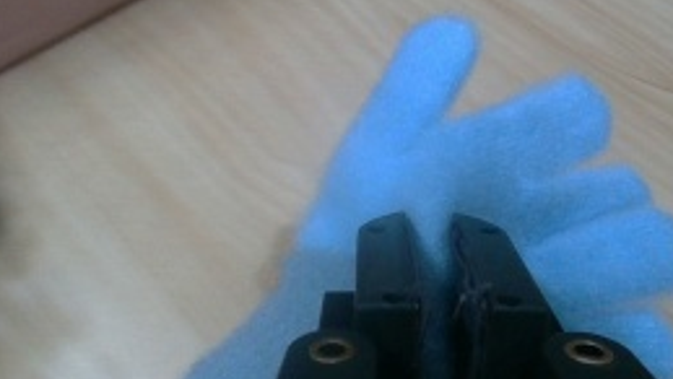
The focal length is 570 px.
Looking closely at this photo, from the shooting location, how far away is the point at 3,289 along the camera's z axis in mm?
232

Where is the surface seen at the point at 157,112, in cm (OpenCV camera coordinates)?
(-8.3, -3.5, 27.3)

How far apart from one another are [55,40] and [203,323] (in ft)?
0.578

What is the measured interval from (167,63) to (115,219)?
3.42 inches

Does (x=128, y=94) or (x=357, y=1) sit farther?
(x=357, y=1)

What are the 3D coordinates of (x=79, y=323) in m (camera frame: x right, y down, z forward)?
(-0.100, 0.052, 0.222)

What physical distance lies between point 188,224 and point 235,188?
2.5 cm

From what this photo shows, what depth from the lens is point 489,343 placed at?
71 millimetres

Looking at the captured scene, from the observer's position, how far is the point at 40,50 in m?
0.299

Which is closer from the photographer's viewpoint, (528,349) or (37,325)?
(528,349)

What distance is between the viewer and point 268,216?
9.39 inches

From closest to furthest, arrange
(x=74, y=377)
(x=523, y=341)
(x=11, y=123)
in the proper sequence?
1. (x=523, y=341)
2. (x=74, y=377)
3. (x=11, y=123)

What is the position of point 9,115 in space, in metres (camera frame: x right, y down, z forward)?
(-0.154, -0.034, 0.280)

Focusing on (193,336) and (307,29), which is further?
(307,29)

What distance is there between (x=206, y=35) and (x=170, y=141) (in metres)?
0.066

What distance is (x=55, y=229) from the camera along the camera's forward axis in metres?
0.245

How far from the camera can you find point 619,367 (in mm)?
63

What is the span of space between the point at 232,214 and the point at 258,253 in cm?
2.2

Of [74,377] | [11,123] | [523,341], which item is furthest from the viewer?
[11,123]

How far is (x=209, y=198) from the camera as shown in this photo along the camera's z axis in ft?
0.807

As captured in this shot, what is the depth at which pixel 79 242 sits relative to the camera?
0.789 ft

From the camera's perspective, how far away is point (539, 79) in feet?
0.865

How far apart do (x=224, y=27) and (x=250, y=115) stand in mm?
60
